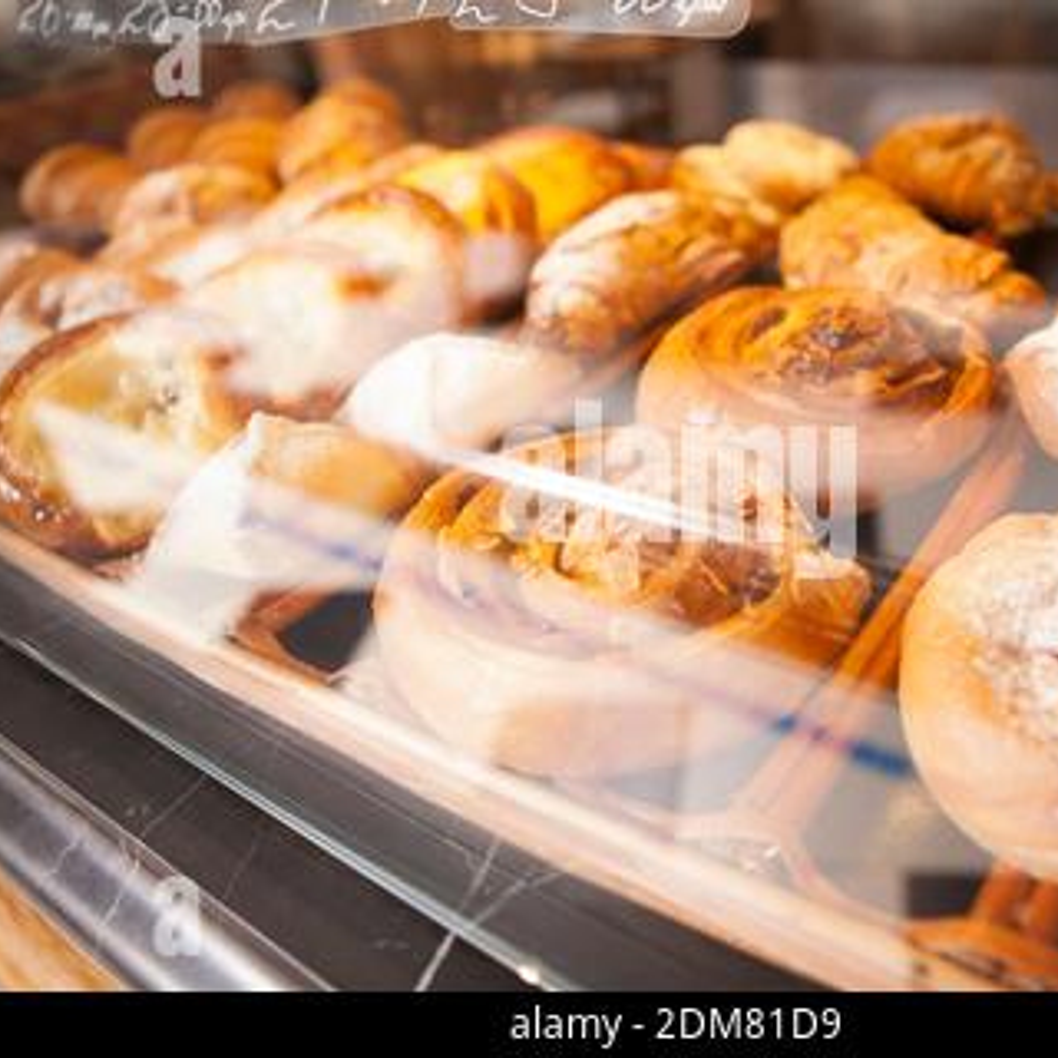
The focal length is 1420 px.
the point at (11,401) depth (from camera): 0.418 m
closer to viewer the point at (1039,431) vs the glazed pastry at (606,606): the glazed pastry at (606,606)
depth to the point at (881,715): 0.313 m
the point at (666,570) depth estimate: 0.318 m
